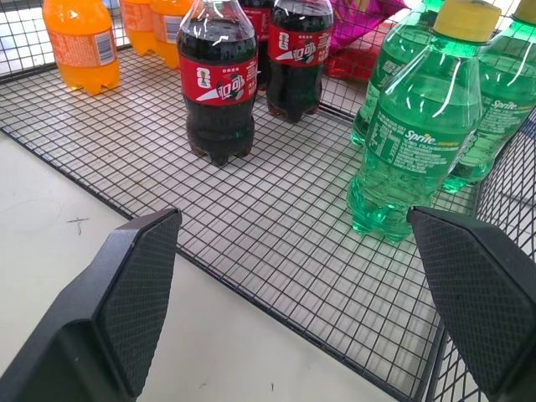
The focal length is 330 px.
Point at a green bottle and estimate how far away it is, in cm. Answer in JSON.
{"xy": [427, 116], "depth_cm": 18.4}
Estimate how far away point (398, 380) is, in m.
0.184
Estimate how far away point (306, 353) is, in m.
0.192
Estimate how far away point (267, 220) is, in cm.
26.4
